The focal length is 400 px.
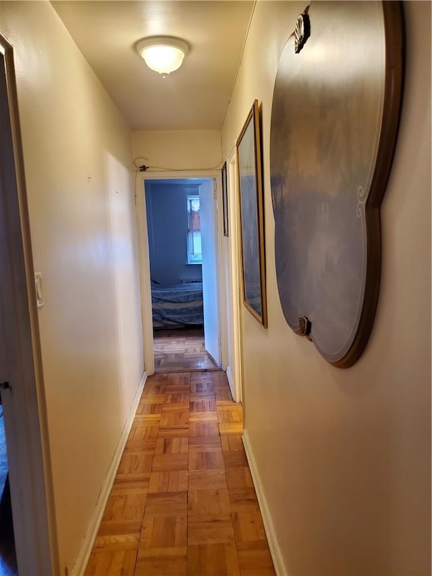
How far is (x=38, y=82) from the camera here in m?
1.36

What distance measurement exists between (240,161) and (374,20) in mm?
1561

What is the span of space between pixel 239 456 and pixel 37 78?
2158 mm

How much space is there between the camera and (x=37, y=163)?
133 centimetres

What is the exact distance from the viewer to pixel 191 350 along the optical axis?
15.2 feet

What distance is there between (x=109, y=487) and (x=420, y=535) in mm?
1943

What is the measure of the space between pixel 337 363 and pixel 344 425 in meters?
0.12

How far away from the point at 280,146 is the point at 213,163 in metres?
2.59

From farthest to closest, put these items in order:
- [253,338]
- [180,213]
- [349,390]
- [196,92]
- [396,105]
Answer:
[180,213] → [196,92] → [253,338] → [349,390] → [396,105]

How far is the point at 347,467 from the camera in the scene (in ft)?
2.60

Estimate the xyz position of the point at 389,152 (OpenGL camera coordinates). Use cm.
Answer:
(24, 19, -55)

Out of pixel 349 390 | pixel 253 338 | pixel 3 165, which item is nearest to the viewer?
pixel 349 390

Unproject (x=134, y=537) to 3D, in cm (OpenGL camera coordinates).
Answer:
(-37, -112, -180)

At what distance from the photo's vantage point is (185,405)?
3.16 metres

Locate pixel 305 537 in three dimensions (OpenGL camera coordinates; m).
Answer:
(0.26, -0.72, -1.16)

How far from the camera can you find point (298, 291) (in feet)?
3.42

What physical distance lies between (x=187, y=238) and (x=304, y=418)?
594 cm

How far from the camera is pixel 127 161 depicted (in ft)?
10.7

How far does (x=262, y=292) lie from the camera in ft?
5.31

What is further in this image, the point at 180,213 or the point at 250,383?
the point at 180,213

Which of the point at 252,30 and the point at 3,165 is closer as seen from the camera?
the point at 3,165

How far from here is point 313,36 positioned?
836 mm

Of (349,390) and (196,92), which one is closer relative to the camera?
(349,390)
